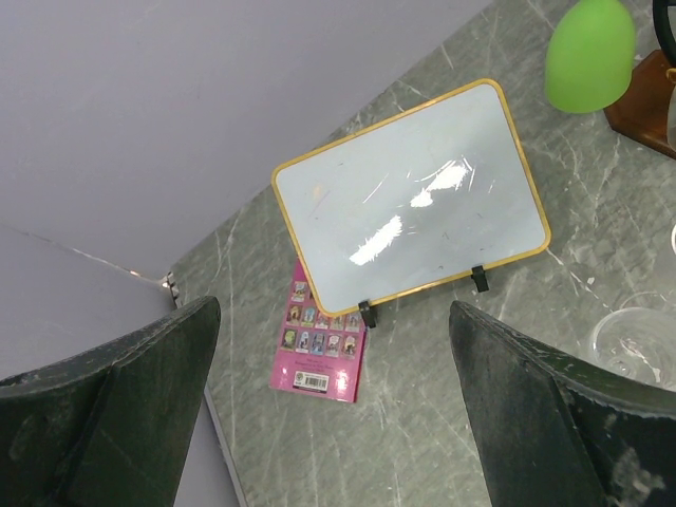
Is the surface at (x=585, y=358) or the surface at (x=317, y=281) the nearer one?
The surface at (x=585, y=358).
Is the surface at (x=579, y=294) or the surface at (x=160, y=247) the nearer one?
The surface at (x=579, y=294).
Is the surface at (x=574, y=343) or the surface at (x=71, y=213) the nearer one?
The surface at (x=574, y=343).
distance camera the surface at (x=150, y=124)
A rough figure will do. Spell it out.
Fifty-seven centimetres.
